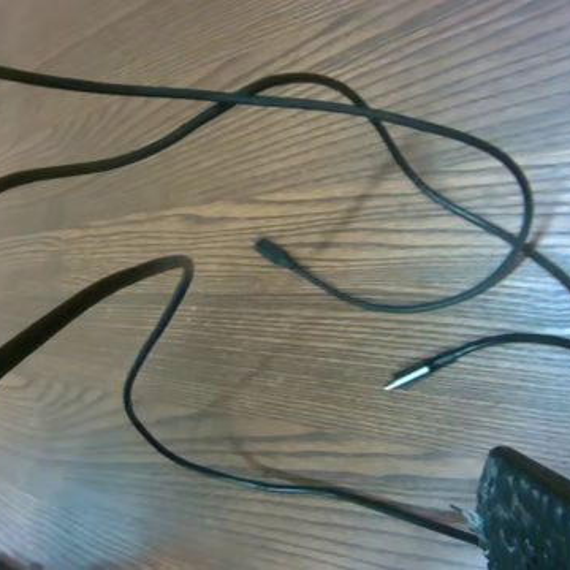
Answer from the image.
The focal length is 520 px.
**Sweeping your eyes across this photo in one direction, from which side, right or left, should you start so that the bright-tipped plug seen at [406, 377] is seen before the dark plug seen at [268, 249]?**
right

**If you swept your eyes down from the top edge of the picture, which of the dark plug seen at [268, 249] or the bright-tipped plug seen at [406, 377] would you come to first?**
the dark plug

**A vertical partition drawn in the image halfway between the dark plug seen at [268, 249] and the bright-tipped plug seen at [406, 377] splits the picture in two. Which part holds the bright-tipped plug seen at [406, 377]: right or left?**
right

